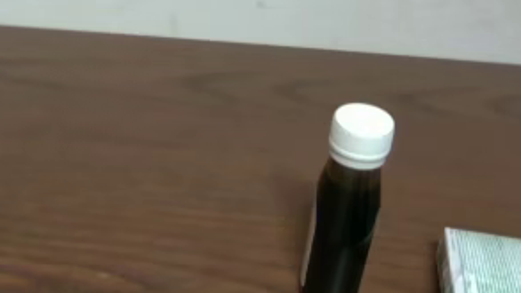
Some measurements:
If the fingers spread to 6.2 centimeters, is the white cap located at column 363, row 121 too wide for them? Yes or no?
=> no
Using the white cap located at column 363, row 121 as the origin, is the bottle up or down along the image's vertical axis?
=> down
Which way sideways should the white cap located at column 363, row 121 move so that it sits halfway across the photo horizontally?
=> left
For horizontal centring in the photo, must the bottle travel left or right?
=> left
